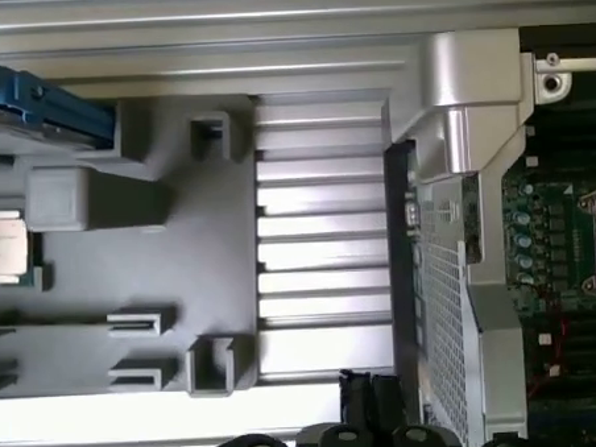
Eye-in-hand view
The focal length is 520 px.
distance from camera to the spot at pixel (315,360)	37.0 cm
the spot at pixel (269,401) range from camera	37.2 cm
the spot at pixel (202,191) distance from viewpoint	36.7 cm
